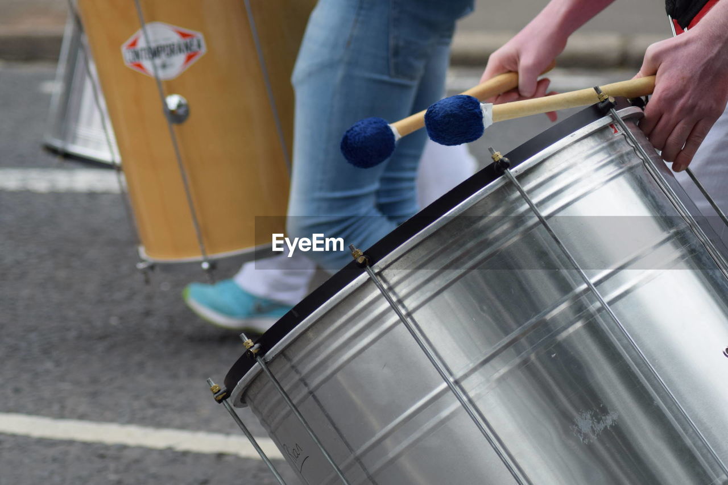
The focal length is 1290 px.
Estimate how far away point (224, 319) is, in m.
2.534
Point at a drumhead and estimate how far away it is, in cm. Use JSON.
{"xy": [410, 232], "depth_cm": 128.5}
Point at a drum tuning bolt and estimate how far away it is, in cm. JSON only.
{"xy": [243, 428], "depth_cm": 144.3}
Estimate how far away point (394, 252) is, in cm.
128.9
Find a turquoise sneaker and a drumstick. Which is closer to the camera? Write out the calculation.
Turquoise sneaker: pixel (233, 306), depth ≈ 252.5 cm
Drumstick: pixel (483, 115), depth ≈ 133.8 cm
Comparison: 133.8 < 252.5
Answer: drumstick
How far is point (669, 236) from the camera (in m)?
1.323
